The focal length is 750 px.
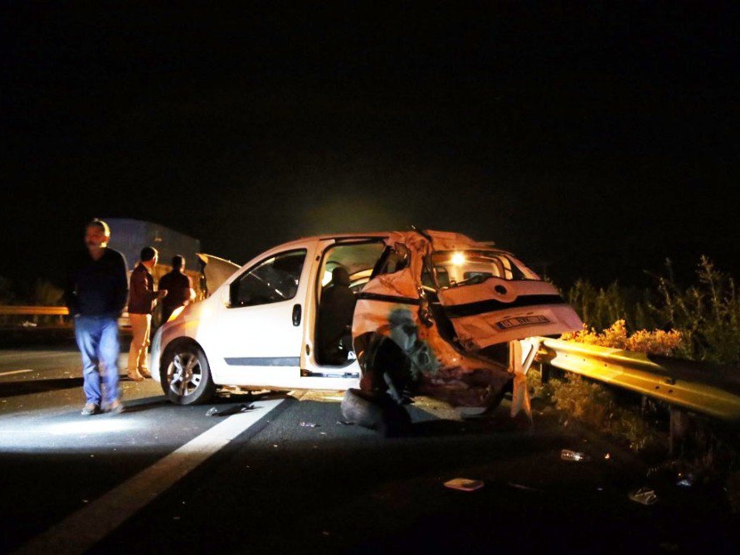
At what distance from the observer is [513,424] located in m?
7.19

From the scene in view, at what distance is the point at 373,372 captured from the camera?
6.95m

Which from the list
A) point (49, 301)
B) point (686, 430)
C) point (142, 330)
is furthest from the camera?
point (49, 301)

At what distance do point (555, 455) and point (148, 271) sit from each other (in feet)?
22.5

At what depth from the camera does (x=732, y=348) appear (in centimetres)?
758

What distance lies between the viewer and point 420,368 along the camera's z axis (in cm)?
688

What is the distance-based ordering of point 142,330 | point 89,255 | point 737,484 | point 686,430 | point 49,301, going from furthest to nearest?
point 49,301
point 142,330
point 89,255
point 686,430
point 737,484

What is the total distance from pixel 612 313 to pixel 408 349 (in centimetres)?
582

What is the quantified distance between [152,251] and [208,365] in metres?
2.90

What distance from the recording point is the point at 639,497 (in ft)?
14.9

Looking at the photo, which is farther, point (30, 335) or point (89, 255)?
point (30, 335)

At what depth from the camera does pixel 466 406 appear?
7150mm

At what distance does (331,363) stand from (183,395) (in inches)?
72.6

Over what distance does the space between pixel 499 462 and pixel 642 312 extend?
19.2 ft

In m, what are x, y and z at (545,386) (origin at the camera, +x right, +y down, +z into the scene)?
(2.19, 1.36, 9.43)

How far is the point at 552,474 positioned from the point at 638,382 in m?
1.38

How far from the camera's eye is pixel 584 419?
283 inches

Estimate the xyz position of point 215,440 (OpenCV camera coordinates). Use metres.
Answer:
(-1.27, 1.33, 6.14)

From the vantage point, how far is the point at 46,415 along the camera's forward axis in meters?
7.23

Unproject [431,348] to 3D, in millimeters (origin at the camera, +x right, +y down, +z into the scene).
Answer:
(527, 601, 6428)

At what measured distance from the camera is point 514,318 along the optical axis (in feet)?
19.5

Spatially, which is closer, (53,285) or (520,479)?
(520,479)
